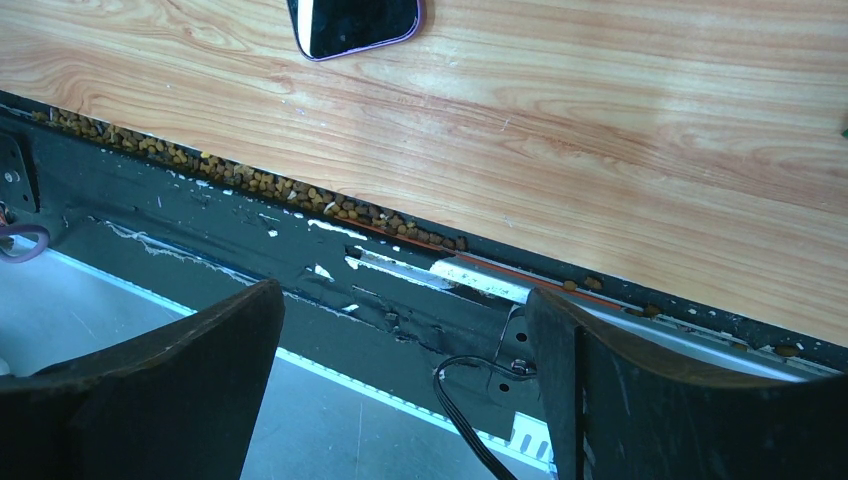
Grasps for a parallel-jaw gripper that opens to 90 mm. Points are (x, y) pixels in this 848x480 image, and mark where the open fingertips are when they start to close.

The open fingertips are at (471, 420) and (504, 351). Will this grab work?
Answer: Yes

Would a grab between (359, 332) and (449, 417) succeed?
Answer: No

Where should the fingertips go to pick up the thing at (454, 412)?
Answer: [[426, 380], [491, 386]]

